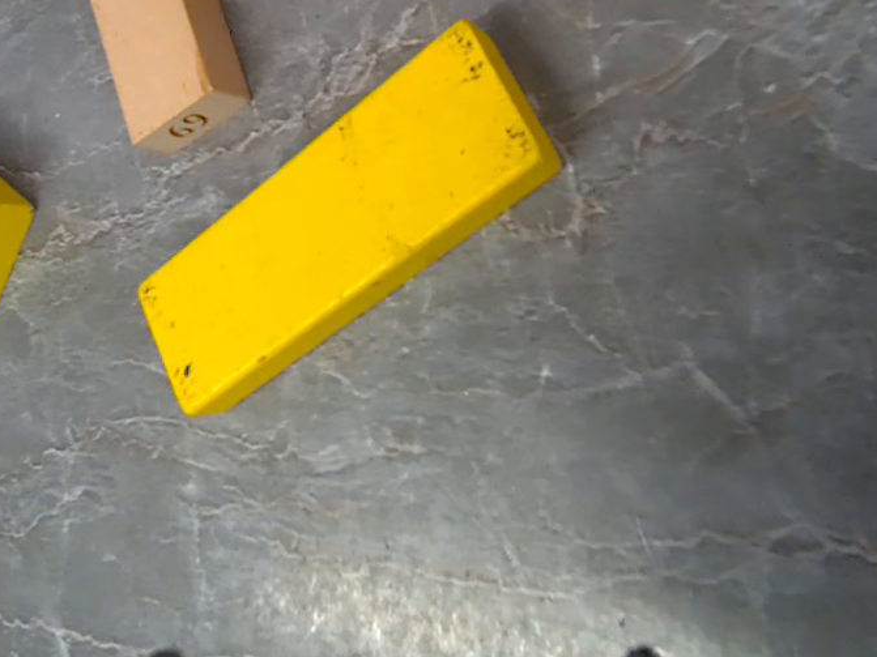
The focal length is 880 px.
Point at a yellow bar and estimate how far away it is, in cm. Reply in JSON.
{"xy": [433, 156], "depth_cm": 16.0}
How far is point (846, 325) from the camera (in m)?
0.140
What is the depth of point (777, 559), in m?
0.142
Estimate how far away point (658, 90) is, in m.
0.157
